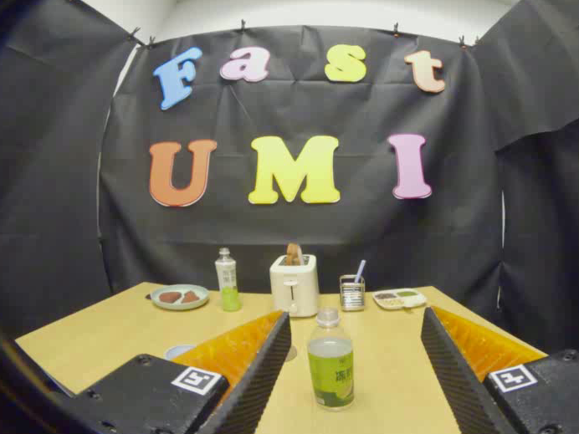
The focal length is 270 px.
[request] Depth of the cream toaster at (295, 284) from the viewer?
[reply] Roughly 27.3 inches from the viewpoint.
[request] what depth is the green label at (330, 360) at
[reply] I'd estimate 11.1 inches.
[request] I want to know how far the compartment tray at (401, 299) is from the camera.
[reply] Somewhere near 27.7 inches.
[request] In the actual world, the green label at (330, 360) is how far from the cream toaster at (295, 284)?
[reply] Just about 16.2 inches.
